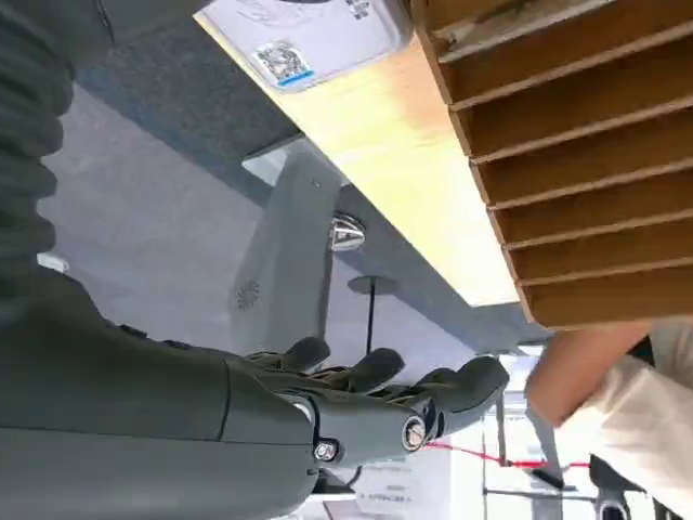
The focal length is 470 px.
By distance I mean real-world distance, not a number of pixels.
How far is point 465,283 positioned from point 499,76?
1.332 feet

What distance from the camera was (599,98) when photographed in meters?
0.177

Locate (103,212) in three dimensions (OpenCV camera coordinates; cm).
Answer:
(-107.2, -20.8, 211.1)

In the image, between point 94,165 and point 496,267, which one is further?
point 94,165

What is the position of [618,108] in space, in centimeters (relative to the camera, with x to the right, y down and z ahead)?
(10.2, -5.7, 17.0)

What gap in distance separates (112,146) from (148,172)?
0.167m

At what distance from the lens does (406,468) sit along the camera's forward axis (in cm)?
538.4

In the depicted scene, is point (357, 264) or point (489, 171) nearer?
point (489, 171)

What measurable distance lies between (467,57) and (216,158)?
1586mm

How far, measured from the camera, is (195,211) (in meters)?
2.038

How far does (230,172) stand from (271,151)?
268 mm

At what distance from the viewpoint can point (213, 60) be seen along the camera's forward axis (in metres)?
1.254

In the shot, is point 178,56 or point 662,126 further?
point 178,56

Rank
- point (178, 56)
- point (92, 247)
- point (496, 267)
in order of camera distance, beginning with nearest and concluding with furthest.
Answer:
point (496, 267) → point (178, 56) → point (92, 247)

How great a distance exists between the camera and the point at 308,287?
4.810 ft

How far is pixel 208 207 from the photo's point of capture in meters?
2.004

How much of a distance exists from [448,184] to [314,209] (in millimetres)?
1189

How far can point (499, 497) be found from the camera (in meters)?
5.799

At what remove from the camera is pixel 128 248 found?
2.458m

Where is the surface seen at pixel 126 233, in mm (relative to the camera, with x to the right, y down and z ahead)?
(-1051, -127, 2281)

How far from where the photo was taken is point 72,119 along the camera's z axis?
5.020 ft

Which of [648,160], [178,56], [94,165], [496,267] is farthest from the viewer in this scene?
[94,165]

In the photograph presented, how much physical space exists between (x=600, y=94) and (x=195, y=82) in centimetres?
134.5
